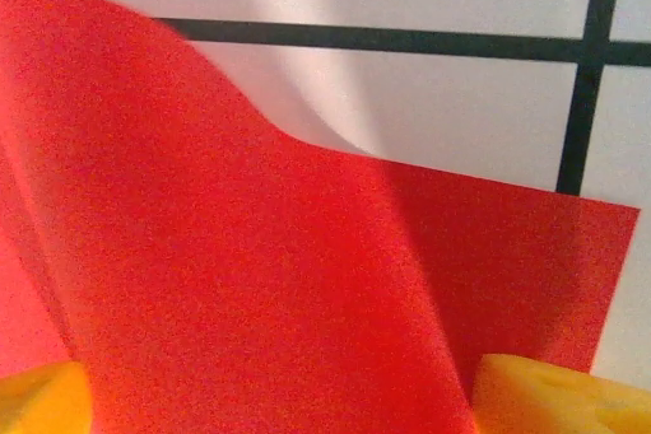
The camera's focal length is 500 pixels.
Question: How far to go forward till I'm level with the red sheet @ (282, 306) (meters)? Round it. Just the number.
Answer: 0.01

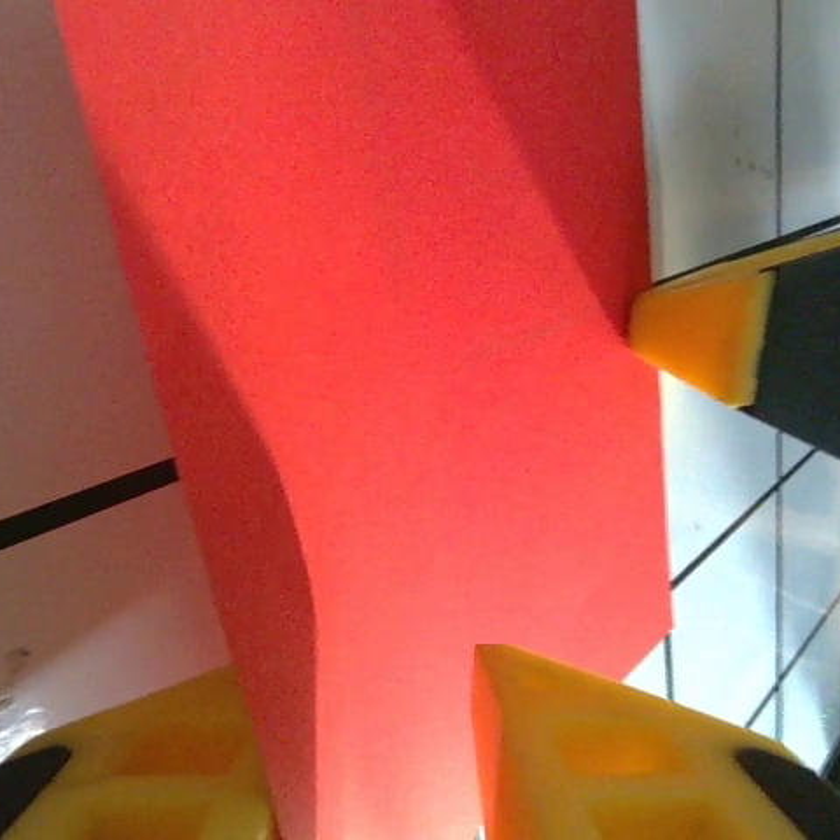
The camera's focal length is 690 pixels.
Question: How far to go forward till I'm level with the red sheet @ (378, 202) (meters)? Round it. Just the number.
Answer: 0.06

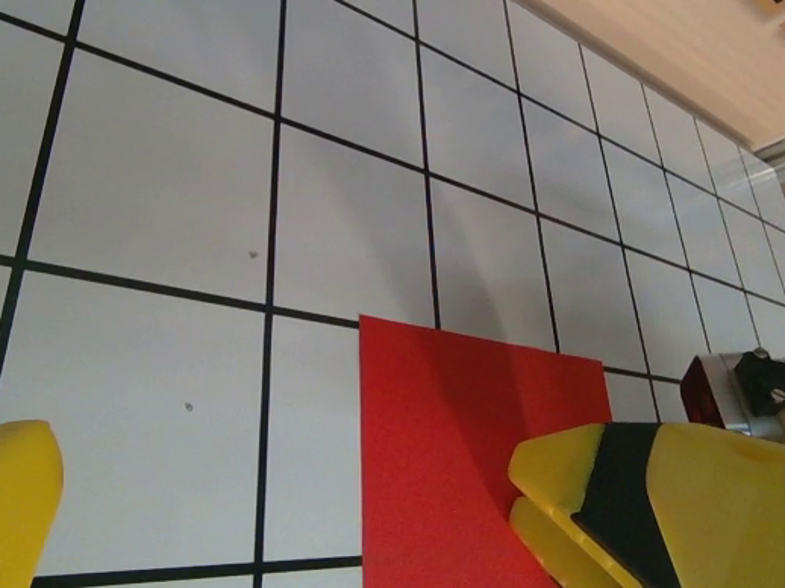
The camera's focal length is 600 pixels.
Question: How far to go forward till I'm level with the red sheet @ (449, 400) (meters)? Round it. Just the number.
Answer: 0.17

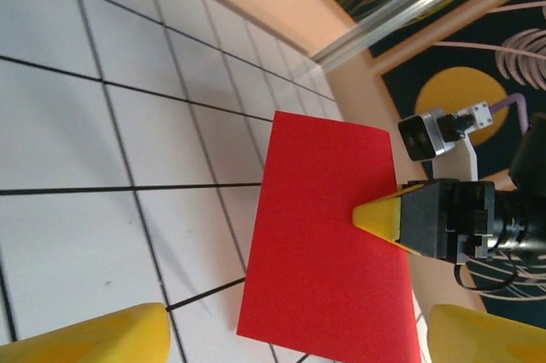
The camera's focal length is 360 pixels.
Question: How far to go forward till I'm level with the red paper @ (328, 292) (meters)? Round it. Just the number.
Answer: 0.15

